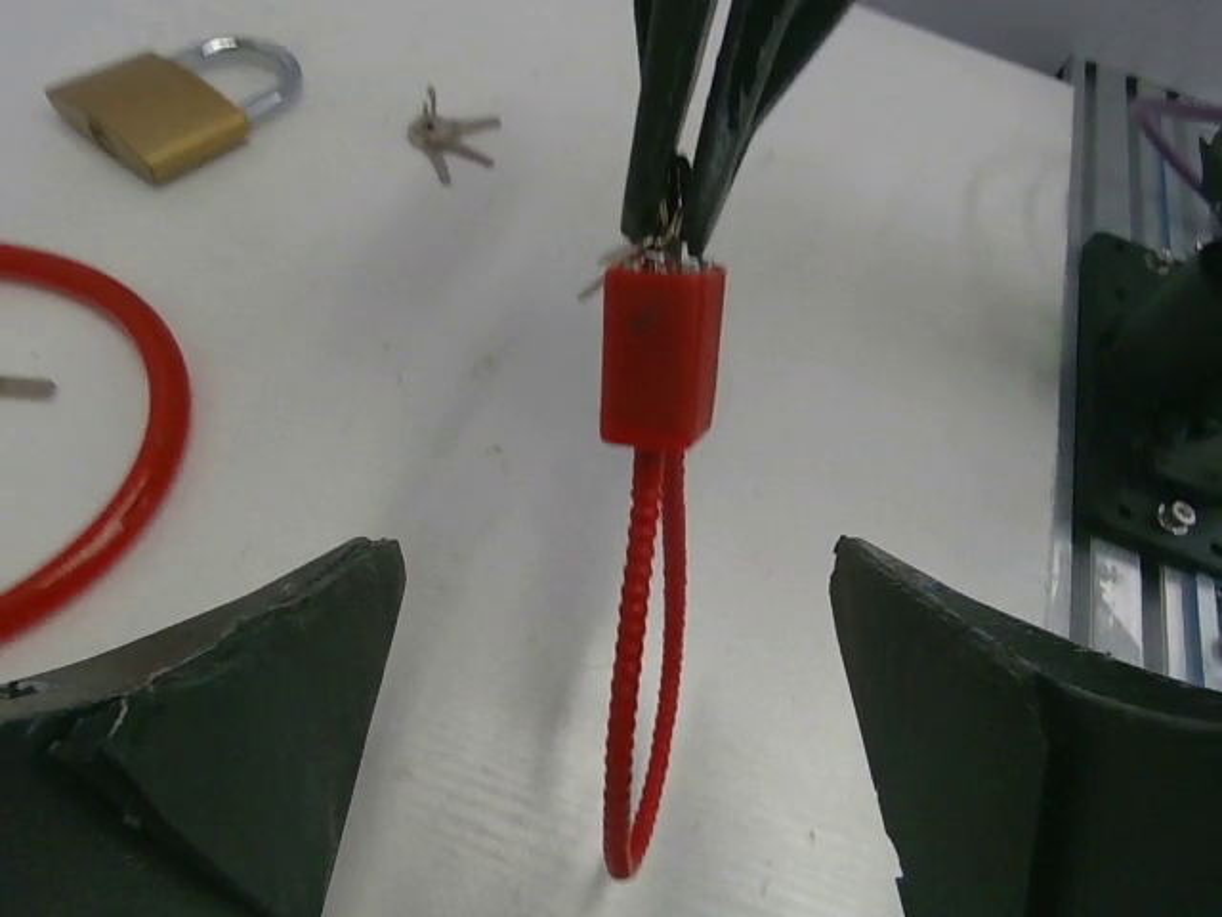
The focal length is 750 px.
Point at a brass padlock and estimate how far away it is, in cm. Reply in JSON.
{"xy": [146, 106], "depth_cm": 31.7}
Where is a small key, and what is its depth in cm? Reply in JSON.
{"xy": [434, 134], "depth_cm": 36.1}
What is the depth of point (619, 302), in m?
0.122
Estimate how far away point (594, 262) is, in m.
0.336
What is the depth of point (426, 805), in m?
0.212
